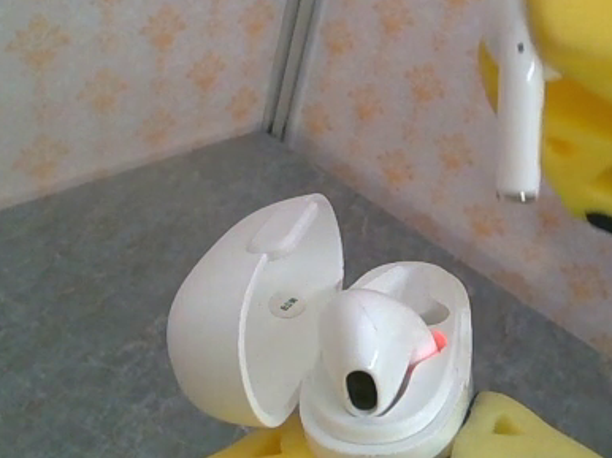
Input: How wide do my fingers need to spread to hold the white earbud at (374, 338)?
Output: 1.3 centimeters
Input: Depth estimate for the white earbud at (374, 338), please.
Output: 7.2 centimeters
